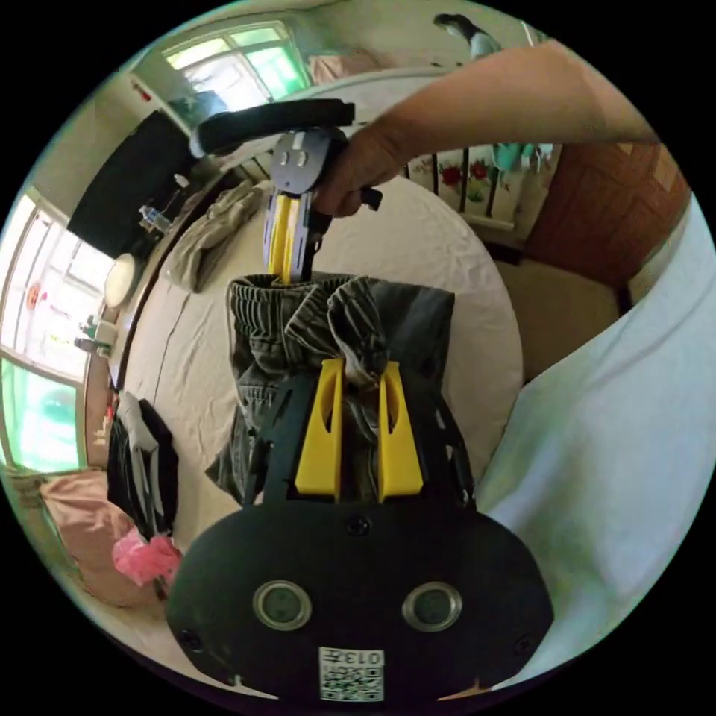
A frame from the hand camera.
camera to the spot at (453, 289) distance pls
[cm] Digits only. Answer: 32.2
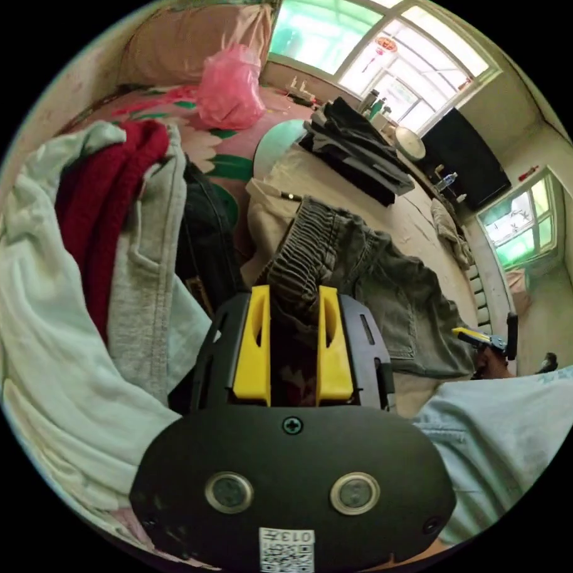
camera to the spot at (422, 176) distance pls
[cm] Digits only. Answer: 112.5
